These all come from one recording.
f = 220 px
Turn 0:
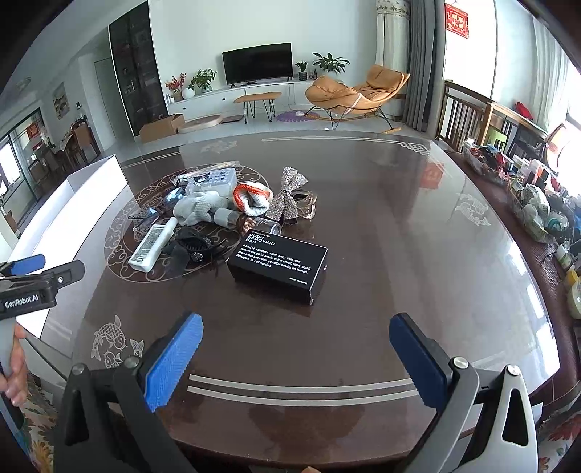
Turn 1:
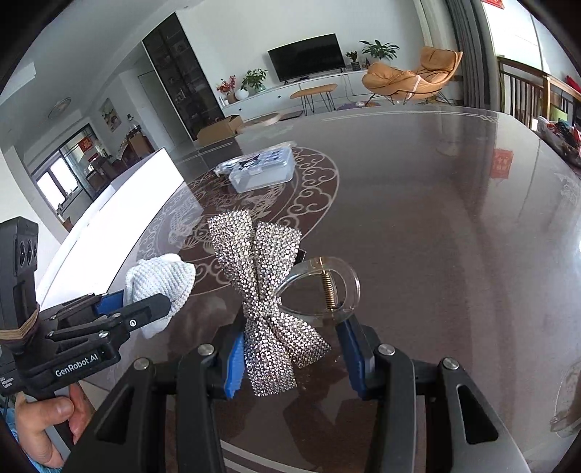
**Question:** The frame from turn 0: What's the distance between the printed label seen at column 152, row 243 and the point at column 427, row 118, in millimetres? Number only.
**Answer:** 2710

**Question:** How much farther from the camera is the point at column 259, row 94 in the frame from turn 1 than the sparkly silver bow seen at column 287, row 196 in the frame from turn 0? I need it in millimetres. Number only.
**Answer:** 2173

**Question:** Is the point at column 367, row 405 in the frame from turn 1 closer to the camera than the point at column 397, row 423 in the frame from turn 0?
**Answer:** Yes

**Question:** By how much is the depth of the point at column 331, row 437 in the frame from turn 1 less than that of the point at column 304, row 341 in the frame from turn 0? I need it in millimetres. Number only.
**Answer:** 134

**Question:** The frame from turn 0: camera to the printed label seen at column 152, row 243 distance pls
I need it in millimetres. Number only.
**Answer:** 320

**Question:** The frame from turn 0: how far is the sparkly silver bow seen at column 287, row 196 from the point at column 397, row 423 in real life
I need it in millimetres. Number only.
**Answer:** 323

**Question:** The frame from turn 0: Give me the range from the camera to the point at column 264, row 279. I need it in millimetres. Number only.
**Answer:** 257

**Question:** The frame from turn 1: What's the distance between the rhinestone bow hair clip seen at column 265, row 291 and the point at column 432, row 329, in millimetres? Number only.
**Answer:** 110

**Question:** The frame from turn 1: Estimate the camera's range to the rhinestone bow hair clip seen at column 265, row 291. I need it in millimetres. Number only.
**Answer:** 91

